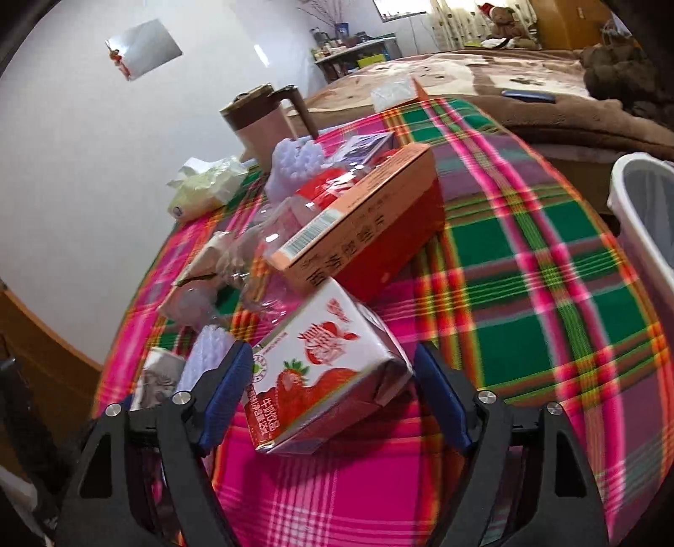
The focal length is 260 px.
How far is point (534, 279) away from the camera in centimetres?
9.9

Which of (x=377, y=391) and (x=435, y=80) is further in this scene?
(x=435, y=80)

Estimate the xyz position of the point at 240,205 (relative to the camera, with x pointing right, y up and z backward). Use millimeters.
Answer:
(-120, 99, -322)

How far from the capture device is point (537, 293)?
0.094 metres

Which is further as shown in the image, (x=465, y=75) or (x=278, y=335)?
(x=465, y=75)

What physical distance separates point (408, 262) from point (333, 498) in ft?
0.409

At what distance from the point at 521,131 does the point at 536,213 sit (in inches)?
15.34

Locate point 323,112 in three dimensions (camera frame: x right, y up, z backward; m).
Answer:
(-0.020, 0.484, -0.644)

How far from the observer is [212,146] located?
47.99 inches

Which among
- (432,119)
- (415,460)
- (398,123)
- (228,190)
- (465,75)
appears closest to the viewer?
(415,460)

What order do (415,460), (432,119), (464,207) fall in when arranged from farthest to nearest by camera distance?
(432,119)
(464,207)
(415,460)

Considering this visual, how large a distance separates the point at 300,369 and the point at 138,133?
140.7 centimetres

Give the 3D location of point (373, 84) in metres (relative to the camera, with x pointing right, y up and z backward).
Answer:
(0.166, 0.744, -0.778)

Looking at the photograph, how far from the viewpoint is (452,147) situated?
7.67 inches

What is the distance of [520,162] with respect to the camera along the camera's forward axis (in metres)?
0.148

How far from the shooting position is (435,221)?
0.465 feet

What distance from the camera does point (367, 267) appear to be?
0.127 meters

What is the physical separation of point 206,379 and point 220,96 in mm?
1693

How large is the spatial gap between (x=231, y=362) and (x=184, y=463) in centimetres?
4.7

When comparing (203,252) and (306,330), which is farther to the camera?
(203,252)

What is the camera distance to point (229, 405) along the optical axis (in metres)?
0.080

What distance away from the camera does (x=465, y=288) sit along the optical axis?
4.54 inches

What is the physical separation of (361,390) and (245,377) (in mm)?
47
